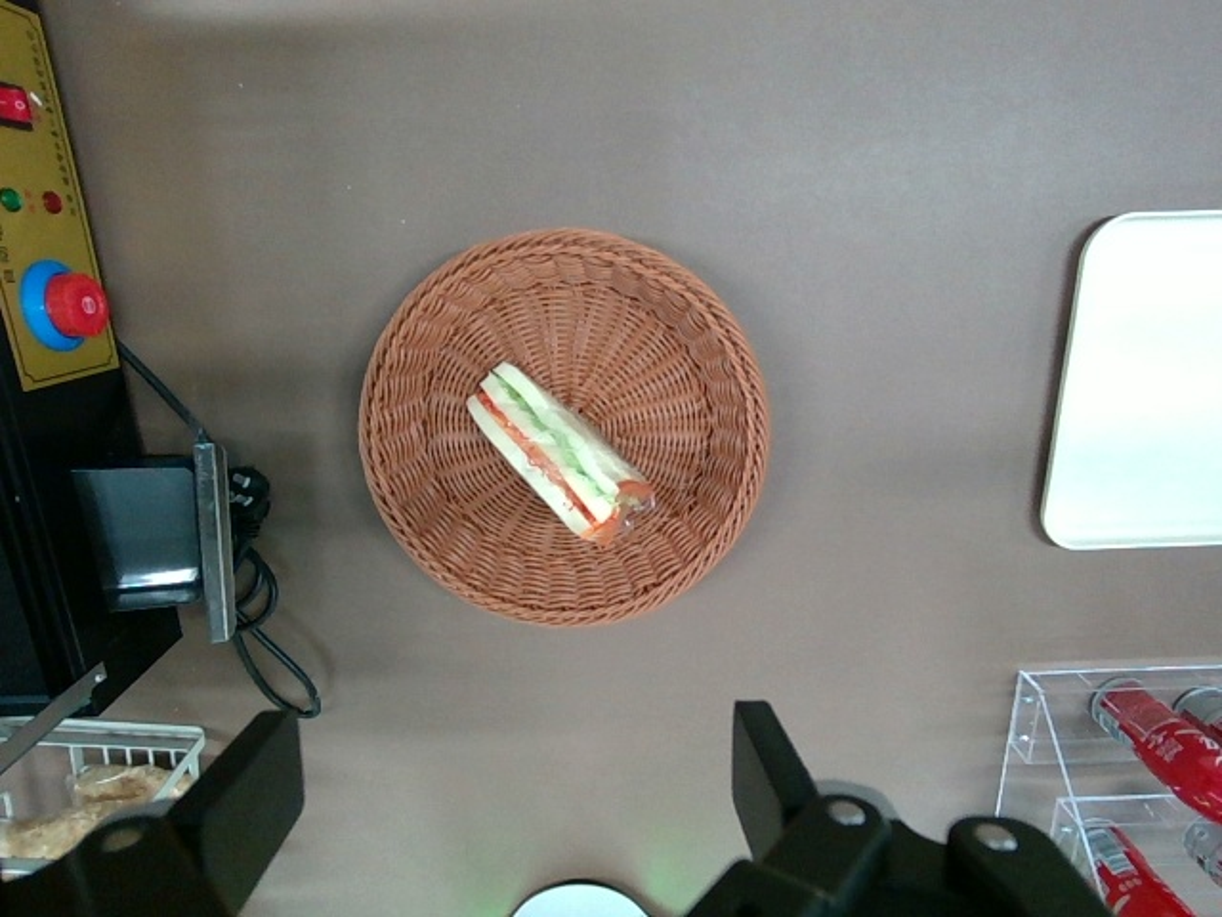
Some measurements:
* **the basket - width:** 29.0 centimeters.
* **farther one between the basket and the sandwich:** The basket.
